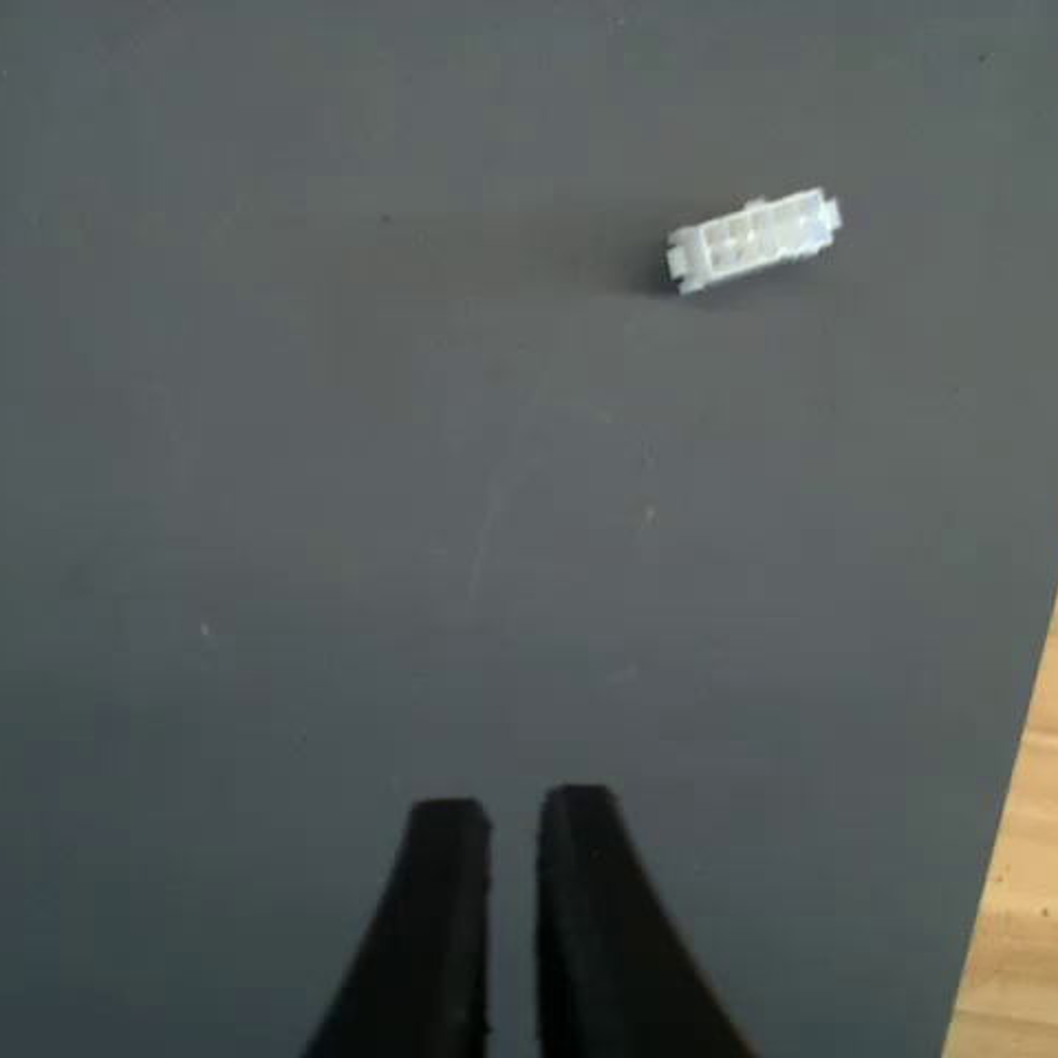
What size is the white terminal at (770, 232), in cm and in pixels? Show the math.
True size ~ 3.1 cm
Edges: (666, 265), (838, 211)
Size in pixels = sqrt((838 - 666)**2 + (265 - 211)**2) = 180 px
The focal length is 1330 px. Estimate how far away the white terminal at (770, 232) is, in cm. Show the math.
Depth = focal length * true size / size in pixels = 1330 * 3.1 / 180 = 22.9 cm
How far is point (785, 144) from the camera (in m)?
0.258
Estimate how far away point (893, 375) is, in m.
0.263
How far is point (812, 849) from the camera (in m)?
0.276
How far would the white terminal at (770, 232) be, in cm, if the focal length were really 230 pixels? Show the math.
Depth = focal length * true size / size in pixels = 230 * 3.1 / 180 = 4.0 cm
